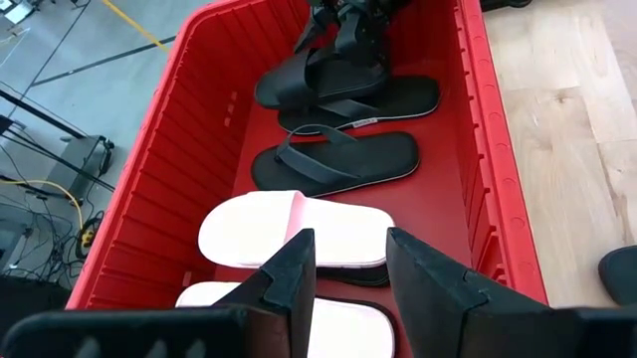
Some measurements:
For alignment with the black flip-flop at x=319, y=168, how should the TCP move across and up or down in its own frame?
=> Left by 0.014 metres / down by 0.104 metres.
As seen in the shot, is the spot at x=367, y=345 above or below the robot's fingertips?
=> Below.
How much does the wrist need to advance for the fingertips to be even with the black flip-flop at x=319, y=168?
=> 0.408 metres.
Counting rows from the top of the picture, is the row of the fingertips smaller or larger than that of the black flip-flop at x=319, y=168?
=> Larger.
